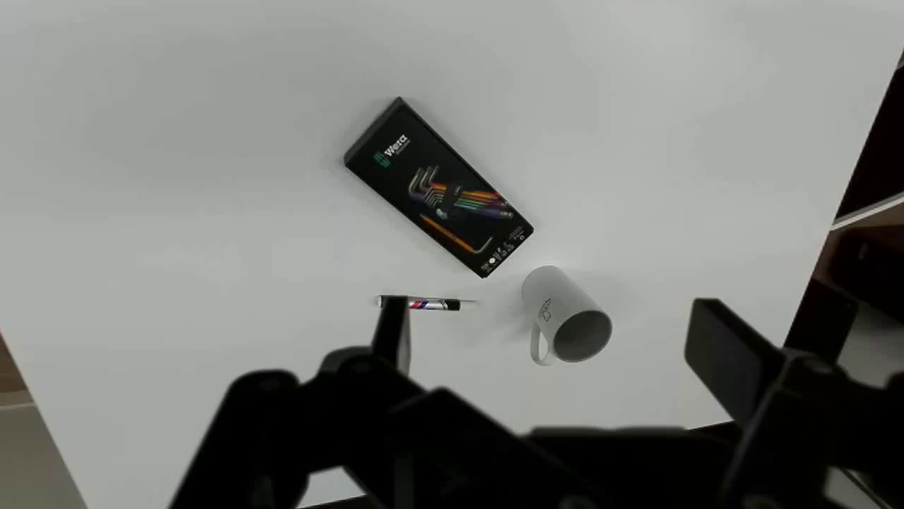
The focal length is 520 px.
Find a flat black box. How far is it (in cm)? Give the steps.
Location: (438, 186)
Opposite edges: (411, 220), (466, 163)
Size in the image = sqrt((466 - 411)^2 + (220 - 163)^2) = 79 px
Actual size: about 9.6 cm
Depth = focal length * actual size / size in the image = 520 * 9.6 / 79 = 63.2 cm
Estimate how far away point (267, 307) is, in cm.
67.1
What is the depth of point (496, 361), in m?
0.821
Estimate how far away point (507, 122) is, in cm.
63.6
